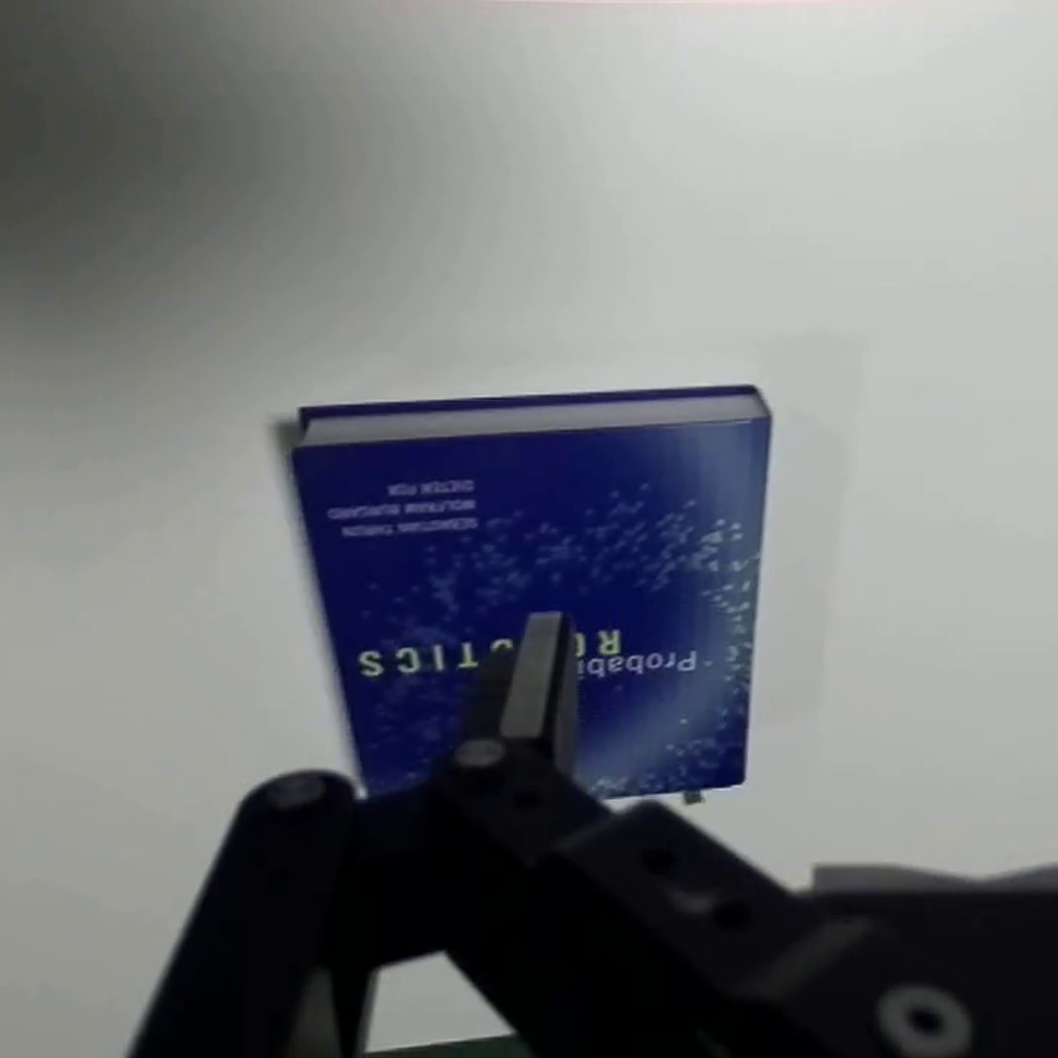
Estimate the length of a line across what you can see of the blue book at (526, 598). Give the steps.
True span ≈ 20.4 cm
Opposite edges: (323, 608), (755, 587)
Span in pixels = sqrt((755 - 323)^2 + (608 - 587)^2) = 433 px
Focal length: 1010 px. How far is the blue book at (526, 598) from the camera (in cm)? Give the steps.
Depth = focal length * true span / span in pixels = 1010 * 20.4 / 433 = 47.6 cm
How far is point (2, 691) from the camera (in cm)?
50.5
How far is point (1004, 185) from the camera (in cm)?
43.7
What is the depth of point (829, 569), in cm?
54.0
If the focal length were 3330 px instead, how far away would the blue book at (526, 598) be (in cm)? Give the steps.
Depth = focal length * true span / span in pixels = 3330 * 20.4 / 433 = 156.9 cm
